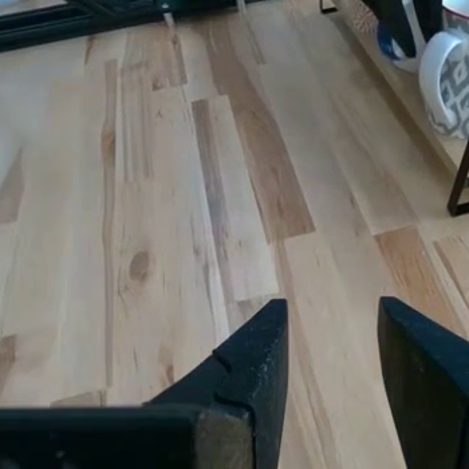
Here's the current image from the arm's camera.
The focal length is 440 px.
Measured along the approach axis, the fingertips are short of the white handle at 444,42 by 22.0 centimeters.
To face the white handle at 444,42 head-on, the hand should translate 8.9 centimeters to the right and 7.9 centimeters up.
